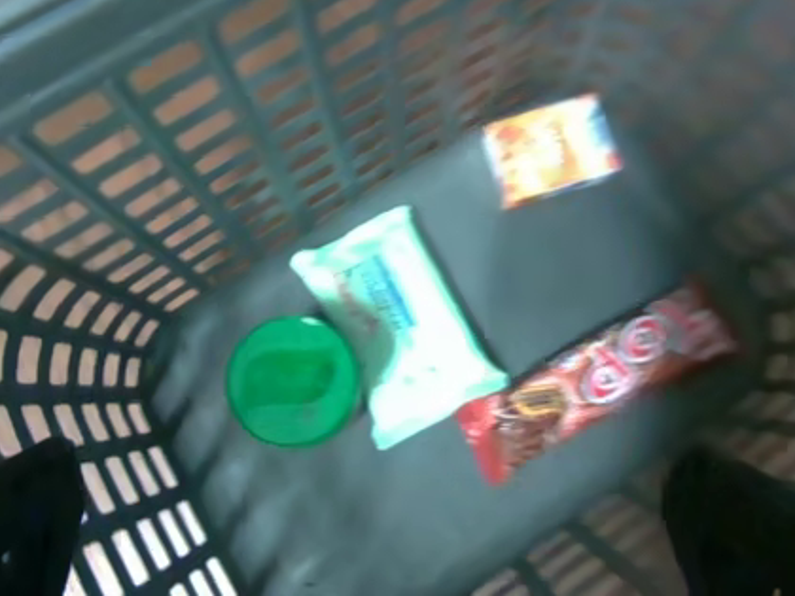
Which side of the green round cap at (x=294, y=381) is the red wrapped bar not on, right or left?
left
Would a person facing the camera see the green round cap at (x=294, y=381) to the left of the red wrapped bar?
no
